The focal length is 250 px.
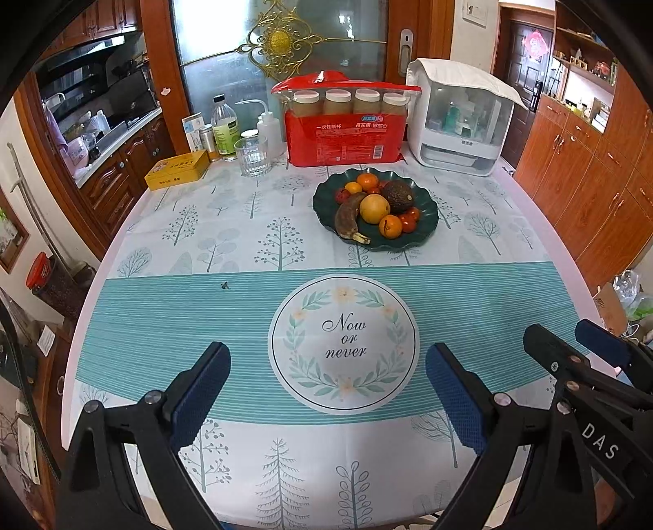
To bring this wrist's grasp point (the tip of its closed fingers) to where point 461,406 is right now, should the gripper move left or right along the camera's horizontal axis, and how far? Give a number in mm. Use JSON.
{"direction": "right", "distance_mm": 51}

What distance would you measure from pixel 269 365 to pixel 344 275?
6.85 inches

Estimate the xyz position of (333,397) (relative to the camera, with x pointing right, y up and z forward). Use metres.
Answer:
(0.011, -0.148, 0.281)

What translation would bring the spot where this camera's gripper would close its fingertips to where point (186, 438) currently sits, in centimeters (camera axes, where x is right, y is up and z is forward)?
(-4.7, -2.1, -6.7)

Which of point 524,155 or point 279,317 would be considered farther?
point 524,155

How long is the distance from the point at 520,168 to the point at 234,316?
8.195ft

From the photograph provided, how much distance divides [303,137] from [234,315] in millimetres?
408

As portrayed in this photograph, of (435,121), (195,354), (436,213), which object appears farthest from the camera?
(435,121)

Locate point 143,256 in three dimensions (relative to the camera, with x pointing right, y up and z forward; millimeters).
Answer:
(-380, 42, 425)

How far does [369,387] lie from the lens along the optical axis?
0.29 m

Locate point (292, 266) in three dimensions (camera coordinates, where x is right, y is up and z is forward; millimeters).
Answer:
(-52, 16, 400)

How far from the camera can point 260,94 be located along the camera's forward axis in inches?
23.11

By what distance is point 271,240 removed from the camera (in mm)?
435

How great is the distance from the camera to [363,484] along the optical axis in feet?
0.70

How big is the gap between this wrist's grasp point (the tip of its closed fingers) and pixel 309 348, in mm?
199

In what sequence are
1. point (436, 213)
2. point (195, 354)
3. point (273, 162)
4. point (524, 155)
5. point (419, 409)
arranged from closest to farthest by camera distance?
point (419, 409), point (195, 354), point (436, 213), point (273, 162), point (524, 155)

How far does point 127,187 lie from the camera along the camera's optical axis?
120.2 centimetres

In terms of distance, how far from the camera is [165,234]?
45.8 centimetres

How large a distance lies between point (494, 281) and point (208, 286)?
49.0 centimetres

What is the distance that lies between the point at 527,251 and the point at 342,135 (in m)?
0.49

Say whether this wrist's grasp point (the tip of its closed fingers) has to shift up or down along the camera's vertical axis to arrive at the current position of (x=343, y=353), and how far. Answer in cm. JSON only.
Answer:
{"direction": "down", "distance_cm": 6.5}

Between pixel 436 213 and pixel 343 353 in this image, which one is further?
pixel 436 213

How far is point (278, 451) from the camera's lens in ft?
0.79

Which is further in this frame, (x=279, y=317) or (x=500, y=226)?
(x=500, y=226)

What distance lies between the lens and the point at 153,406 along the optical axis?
60mm

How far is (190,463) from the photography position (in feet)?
0.71

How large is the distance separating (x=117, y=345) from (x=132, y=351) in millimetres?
43
